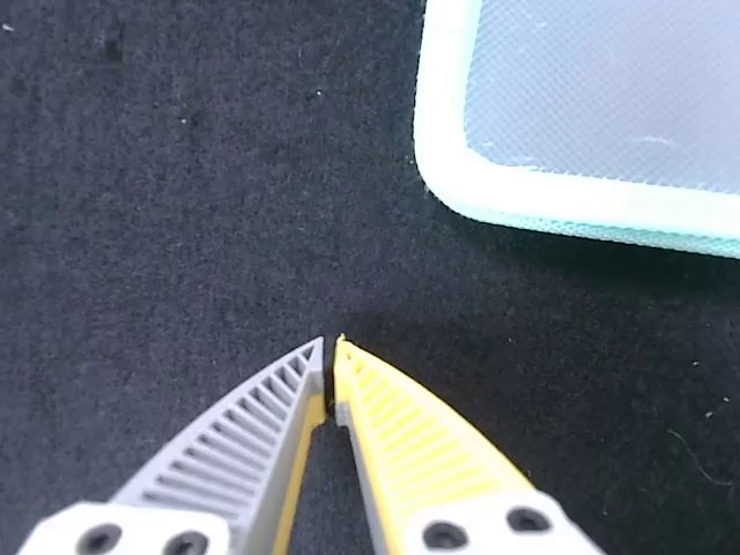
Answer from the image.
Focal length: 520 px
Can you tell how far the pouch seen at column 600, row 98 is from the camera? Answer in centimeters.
Around 14.1 cm.

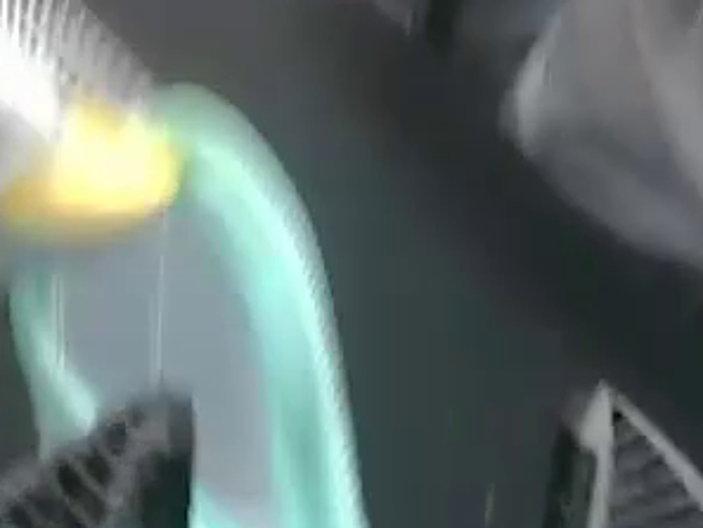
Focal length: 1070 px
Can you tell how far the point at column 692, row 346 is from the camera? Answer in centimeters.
Around 54.0 cm.

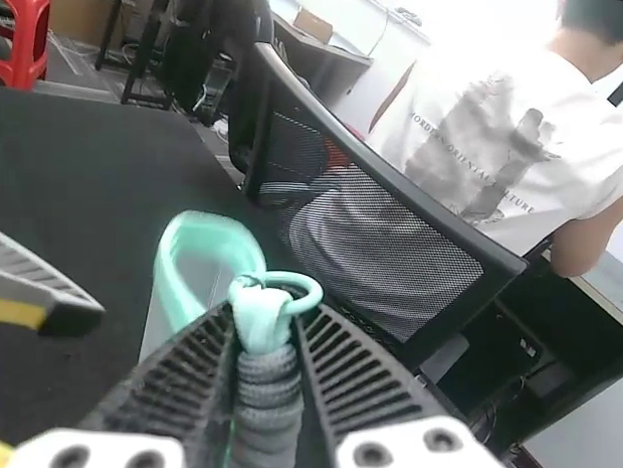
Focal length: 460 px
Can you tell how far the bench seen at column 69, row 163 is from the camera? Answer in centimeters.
Around 53.5 cm.

